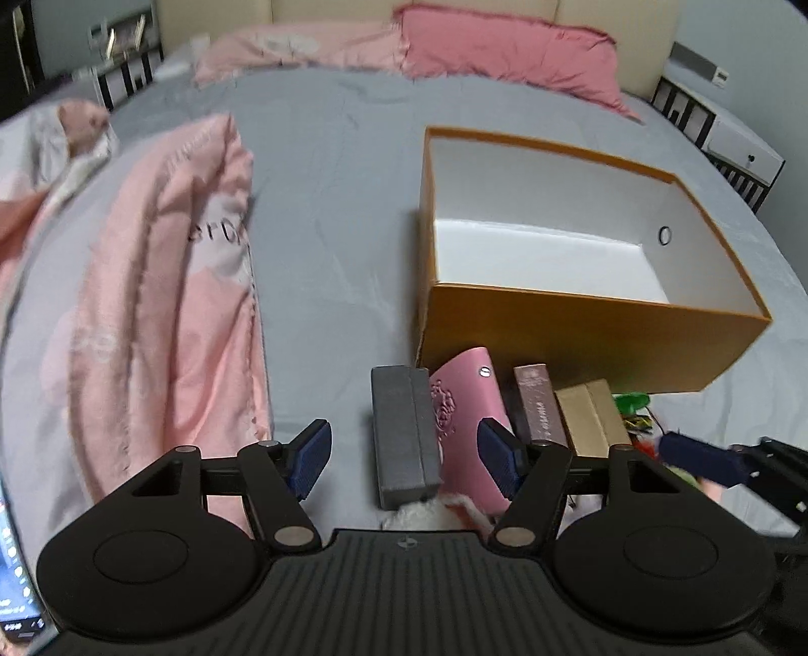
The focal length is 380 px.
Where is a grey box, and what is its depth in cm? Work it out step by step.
Pixel: (404, 433)
Edges: (399, 365), (412, 502)
Apparent span = √((412 − 399)² + (502 − 365)²) = 138 px
Real span ≈ 8.1 cm
Distance from the camera = focal length × real span ÷ apparent span = 380 × 8.1 ÷ 138 = 22.3 cm
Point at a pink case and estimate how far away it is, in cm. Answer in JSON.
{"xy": [466, 419], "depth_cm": 21.5}
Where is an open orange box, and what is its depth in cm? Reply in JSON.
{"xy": [580, 347], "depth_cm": 22.9}
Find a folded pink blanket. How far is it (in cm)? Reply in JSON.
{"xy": [171, 313], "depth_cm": 22.3}
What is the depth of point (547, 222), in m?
0.399
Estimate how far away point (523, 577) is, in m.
0.049
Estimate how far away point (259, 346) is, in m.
0.287
